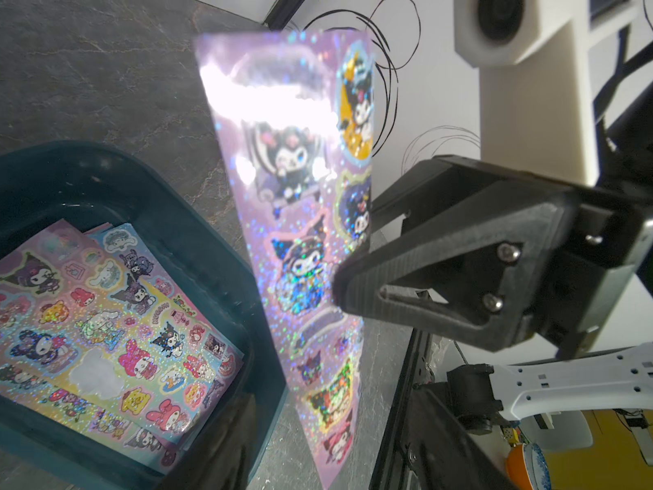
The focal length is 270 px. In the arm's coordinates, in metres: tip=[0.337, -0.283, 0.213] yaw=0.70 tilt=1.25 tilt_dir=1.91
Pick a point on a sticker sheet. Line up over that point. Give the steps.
Sticker sheet: at (286, 84)
Spot straight below the gripper: (134, 433)
Gap right in the image: about -0.063 m (measured in the arm's xy plane; from this camera angle, the point appears right of the landing spot)
Gap up in the image: about 0.048 m
Image right, in the arm's axes = (cos(yaw), sin(yaw)) = (cos(0.70), sin(0.70)) = (0.765, 0.644)
Image up, in the arm's axes = (-sin(yaw), cos(yaw)) = (-0.644, 0.765)
Move = gap right * image right + gap up * image up = -0.063 * (0.765, 0.644) + 0.048 * (-0.644, 0.765) = (-0.079, -0.004) m
Goal = tip + move = (0.337, -0.283) + (-0.079, -0.004) = (0.258, -0.287) m
Length of the move = sqrt((-0.079)^2 + (-0.004)^2) = 0.079 m
Lined up to begin with (within 0.02 m)? 0.079 >= 0.02, so no
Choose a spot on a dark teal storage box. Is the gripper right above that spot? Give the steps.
Dark teal storage box: at (6, 196)
Spot straight below the gripper: (134, 433)
Gap right in the image: about -0.131 m
Gap up in the image: about 0.115 m
Image right, in the arm's axes = (cos(yaw), sin(yaw)) = (cos(0.70), sin(0.70)) = (0.765, 0.644)
Image up, in the arm's axes = (-sin(yaw), cos(yaw)) = (-0.644, 0.765)
Move = gap right * image right + gap up * image up = -0.131 * (0.765, 0.644) + 0.115 * (-0.644, 0.765) = (-0.174, 0.004) m
Goal = tip + move = (0.337, -0.283) + (-0.174, 0.004) = (0.163, -0.279) m
Length of the move = sqrt((-0.174)^2 + 0.004^2) = 0.174 m
Lined up (within 0.02 m)? 0.174 >= 0.02, so no
